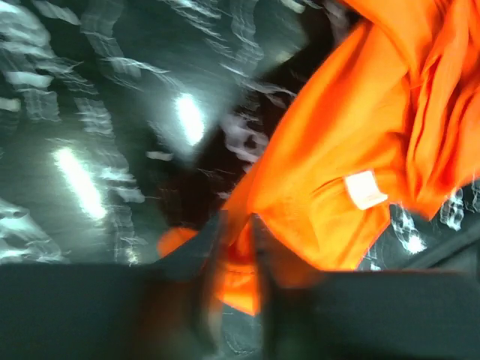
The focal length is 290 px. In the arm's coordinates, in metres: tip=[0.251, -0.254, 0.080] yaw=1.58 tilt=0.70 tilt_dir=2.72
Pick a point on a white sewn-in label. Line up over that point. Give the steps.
White sewn-in label: at (365, 194)
Going straight down, the gripper lands at: (206, 187)
Gap right in the picture ≈ 0.103 m
Gap up in the picture ≈ -0.002 m
Picture right, in the arm's axes = (cos(yaw), sin(yaw)) = (cos(1.58), sin(1.58)) = (-0.009, 1.000)
Picture up, in the arm's axes = (-sin(yaw), cos(yaw)) = (-1.000, -0.009)
Move = gap right · picture right + gap up · picture up = 0.103 · (-0.009, 1.000) + (-0.002) · (-1.000, -0.009) = (0.001, 0.103) m
New position = tip + move = (0.251, -0.254) + (0.001, 0.103) = (0.252, -0.151) m
Distance to move = √(0.001² + 0.103²) = 0.103 m
Already lined up (within 0.02 m)? 0.103 ≥ 0.02, so no
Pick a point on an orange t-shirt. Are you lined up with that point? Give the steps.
Orange t-shirt: at (388, 108)
Going straight down, the gripper lands at: (206, 187)
Gap right in the picture ≈ 0.116 m
Gap up in the picture ≈ 0.058 m
Picture right, in the arm's axes = (cos(yaw), sin(yaw)) = (cos(1.58), sin(1.58)) = (-0.009, 1.000)
Picture up, in the arm's axes = (-sin(yaw), cos(yaw)) = (-1.000, -0.009)
Move = gap right · picture right + gap up · picture up = 0.116 · (-0.009, 1.000) + 0.058 · (-1.000, -0.009) = (-0.059, 0.115) m
New position = tip + move = (0.251, -0.254) + (-0.059, 0.115) = (0.192, -0.139) m
Distance to move = √((-0.059)² + 0.115²) = 0.129 m
Lined up (within 0.02 m)? 0.129 ≥ 0.02, so no
